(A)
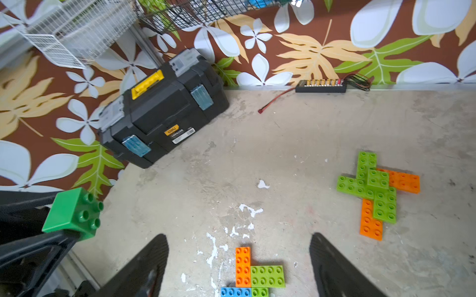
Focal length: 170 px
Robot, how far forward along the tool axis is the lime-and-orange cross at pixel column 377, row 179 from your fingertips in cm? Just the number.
19.8
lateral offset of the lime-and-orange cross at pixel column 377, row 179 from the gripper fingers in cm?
right by 26.4
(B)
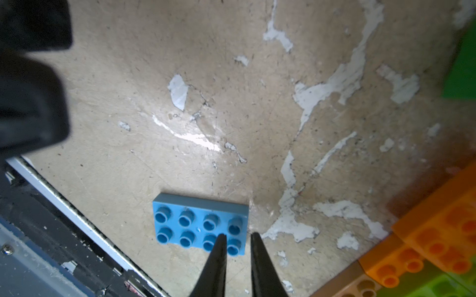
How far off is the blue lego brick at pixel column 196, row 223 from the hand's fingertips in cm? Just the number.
3.2
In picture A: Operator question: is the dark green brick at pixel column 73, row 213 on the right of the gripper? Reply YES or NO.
NO
